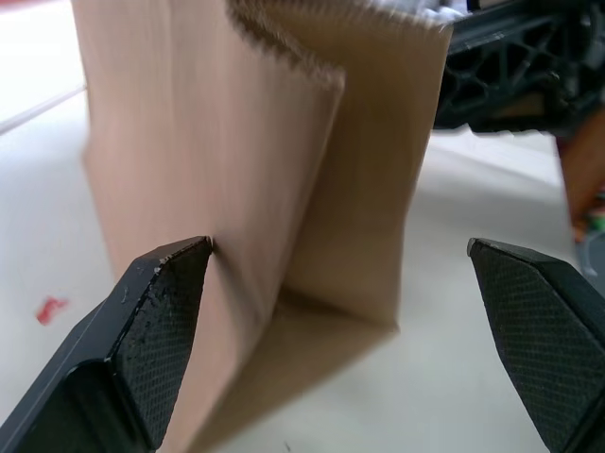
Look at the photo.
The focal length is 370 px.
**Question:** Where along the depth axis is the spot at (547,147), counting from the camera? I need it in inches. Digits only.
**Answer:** 13.0

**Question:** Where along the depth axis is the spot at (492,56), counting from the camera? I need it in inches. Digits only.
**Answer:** 4.2

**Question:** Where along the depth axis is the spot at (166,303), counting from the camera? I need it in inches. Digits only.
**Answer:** 2.8

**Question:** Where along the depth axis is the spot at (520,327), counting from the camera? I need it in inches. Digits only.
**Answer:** 3.0

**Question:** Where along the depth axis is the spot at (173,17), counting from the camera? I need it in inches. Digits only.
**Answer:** 3.6

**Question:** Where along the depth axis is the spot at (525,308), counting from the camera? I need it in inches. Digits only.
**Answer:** 3.0

